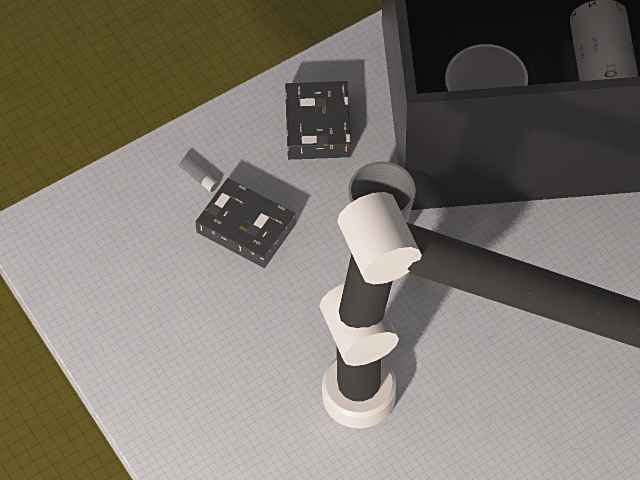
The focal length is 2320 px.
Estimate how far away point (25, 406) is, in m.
3.33
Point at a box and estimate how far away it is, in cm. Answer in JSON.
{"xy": [317, 120], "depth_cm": 263.7}
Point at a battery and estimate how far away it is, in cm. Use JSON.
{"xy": [198, 174], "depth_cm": 262.2}
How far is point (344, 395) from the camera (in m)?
2.45
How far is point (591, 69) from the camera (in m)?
2.63
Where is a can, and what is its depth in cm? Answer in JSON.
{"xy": [602, 41], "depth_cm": 263.7}
